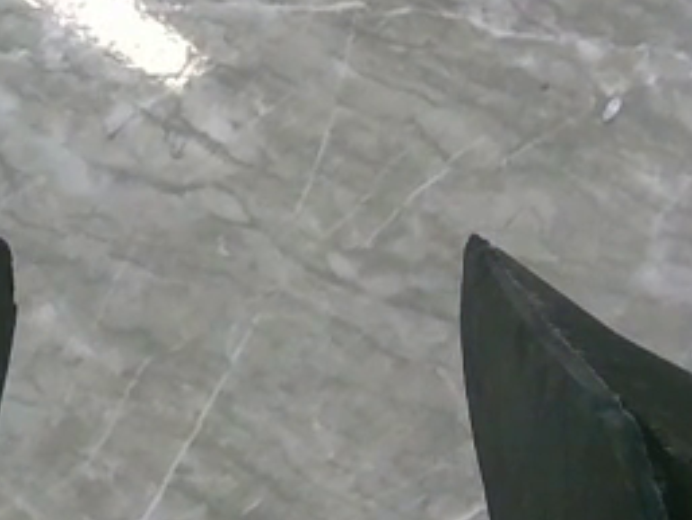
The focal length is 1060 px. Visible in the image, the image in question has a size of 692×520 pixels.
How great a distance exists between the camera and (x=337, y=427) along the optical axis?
320 millimetres

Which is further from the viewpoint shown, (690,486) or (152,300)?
(152,300)

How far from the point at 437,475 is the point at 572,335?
0.22 m

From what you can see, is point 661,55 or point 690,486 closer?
point 690,486

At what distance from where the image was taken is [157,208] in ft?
1.05

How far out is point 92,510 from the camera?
0.32 m

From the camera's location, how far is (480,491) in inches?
12.66

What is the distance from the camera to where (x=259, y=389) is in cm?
32.0

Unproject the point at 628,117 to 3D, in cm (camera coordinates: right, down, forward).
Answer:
(8.6, -4.4, 32.9)

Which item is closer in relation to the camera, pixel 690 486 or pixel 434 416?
pixel 690 486

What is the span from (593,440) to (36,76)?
0.27 metres

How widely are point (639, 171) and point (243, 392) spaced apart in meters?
0.14

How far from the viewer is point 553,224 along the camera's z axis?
0.33 m

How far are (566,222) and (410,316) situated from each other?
5.5 centimetres

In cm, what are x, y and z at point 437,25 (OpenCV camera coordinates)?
(2.8, -7.3, 32.7)

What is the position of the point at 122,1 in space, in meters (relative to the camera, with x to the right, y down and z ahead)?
(-0.070, -0.081, 0.323)

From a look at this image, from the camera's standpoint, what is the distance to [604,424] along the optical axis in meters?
0.09

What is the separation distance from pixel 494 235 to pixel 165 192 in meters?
0.10

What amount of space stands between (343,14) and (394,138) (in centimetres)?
4.2

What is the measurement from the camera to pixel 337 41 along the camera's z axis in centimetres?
32.5

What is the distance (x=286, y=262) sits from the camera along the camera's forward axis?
32.2 centimetres
